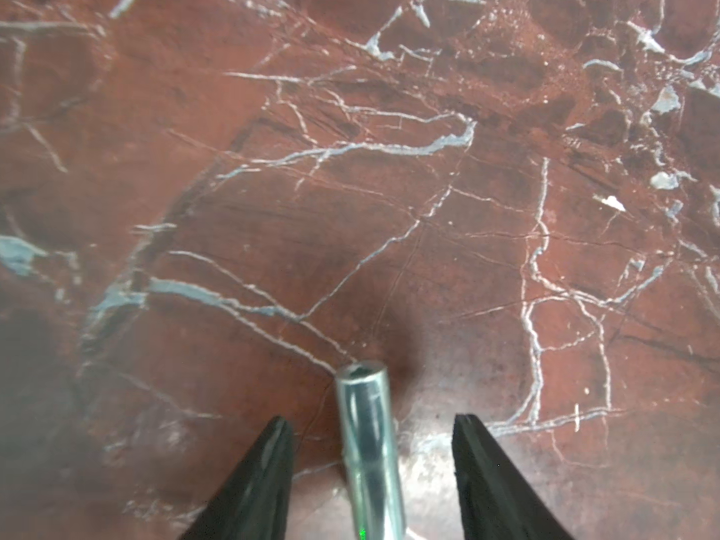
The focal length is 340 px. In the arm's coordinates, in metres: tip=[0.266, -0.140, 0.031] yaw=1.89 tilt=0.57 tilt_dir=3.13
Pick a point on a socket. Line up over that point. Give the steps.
Socket: at (369, 449)
Going straight down, the gripper lands at: (369, 420)
Gap right in the picture ≈ 0.001 m
Gap up in the picture ≈ -0.008 m
Picture right, in the arm's axes = (cos(yaw), sin(yaw)) = (cos(1.89), sin(1.89)) = (-0.314, 0.949)
Picture up, in the arm's axes = (-sin(yaw), cos(yaw)) = (-0.949, -0.314)
Move = gap right × picture right + gap up × picture up = 0.001 × (-0.314, 0.949) + (-0.008) × (-0.949, -0.314) = (0.007, 0.003) m
Target = tip + move = (0.266, -0.140) + (0.007, 0.003) = (0.273, -0.137) m
Distance to move = √(0.007² + 0.003²) = 0.008 m
Already lined up (within 0.02 m)? 0.008 < 0.02, so yes
